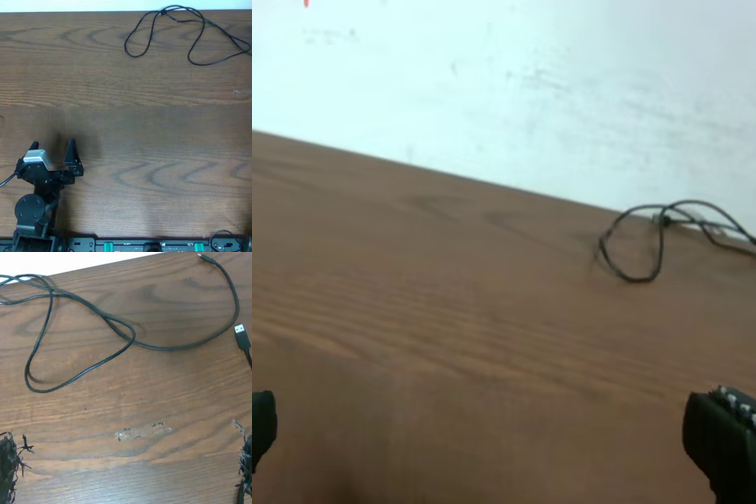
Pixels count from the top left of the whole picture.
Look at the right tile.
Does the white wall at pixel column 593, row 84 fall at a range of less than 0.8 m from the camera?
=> yep
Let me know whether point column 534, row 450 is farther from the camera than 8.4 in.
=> yep
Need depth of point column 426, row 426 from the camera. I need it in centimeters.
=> Somewhere near 27.9 cm.
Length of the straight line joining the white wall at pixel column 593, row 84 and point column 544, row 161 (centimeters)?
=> My estimate is 11.2 cm.
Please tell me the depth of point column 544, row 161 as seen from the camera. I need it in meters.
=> Roughly 0.611 m from the viewpoint.
